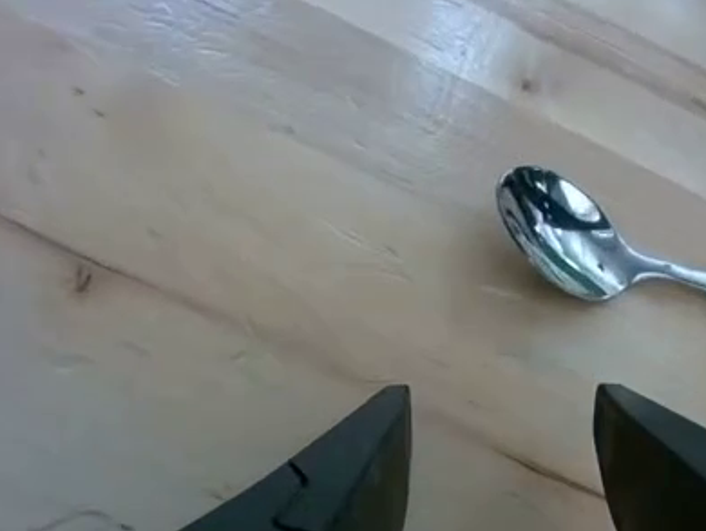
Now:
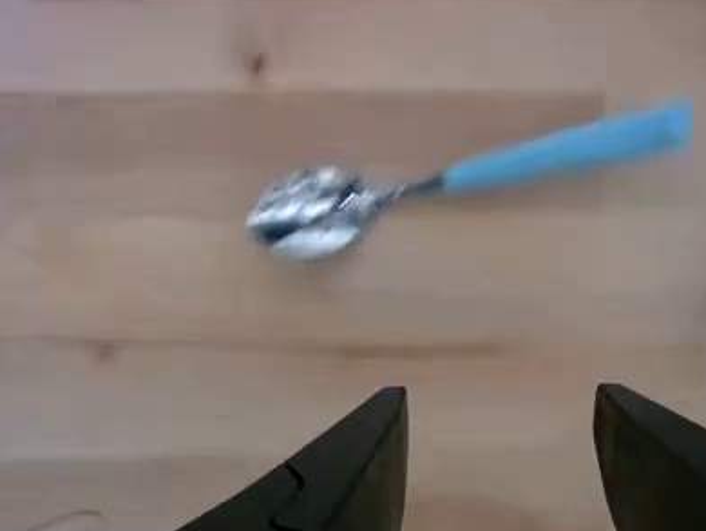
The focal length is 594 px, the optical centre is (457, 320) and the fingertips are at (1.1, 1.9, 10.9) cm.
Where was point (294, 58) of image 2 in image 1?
[561, 99]
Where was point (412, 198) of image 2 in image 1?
[682, 286]
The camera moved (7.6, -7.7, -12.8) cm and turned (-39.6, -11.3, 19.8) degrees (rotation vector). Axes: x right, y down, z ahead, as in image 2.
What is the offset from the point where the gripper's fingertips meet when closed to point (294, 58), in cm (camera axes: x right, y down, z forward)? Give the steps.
Same point in image 1: (561, 99)
Lens distortion: small
With the camera's turn undone = (561, 99) rotated by (39.6, 11.3, -19.8) degrees = (563, -857)
Parallax in y = -857 - 58 = -915 px
Pixels from centre = -857 - 320 = -1177 px
Depth = (focal length · move down - pixels from centre · move ahead) / parallax = (594 · (-7.7) - (-1177) · (-12.8)) / (-915) = (-4573.8 - 15065.6) / (-915) = -19639.4 / (-915) = 21.5 cm
Right of the camera ≈ -6.0 cm
Down from the camera ≈ -9.6 cm
Offset = (right, down, depth) - fingertips = (-6.0, -9.6, 21.5) - (1.1, 1.9, 10.9) = (-7.1, -11.5, 10.6) cm
Between the fingers? no
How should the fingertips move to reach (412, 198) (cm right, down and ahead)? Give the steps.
Same point in image 1: (682, 286)
Lens distortion: small
With the camera's turn undone = (682, 286) rotated by (39.6, 11.3, -19.8) degrees = (838, -444)
Parallax in y = -444 - 198 = -642 px
Pixels from centre = -444 - 320 = -764 px
Depth = (focal length · move down - pixels from centre · move ahead) / parallax = (594 · (-7.7) - (-764) · (-12.8)) / (-642) = (-4573.8 - 9779.2) / (-642) = -14353 / (-642) = 22.4 cm
Right of the camera = (x - centre x) · depth / focal length = (412 - 457) · 22.4 / 594 = -1.7 cm
Down from the camera = (y - centre y) · depth / focal length = (198 - 320) · 22.4 / 594 = -4.6 cm
Offset = (right, down, depth) - fingertips = (-1.7, -4.6, 22.4) - (1.1, 1.9, 10.9) = (-2.8, -6.5, 11.5) cm
Between the fingers? no
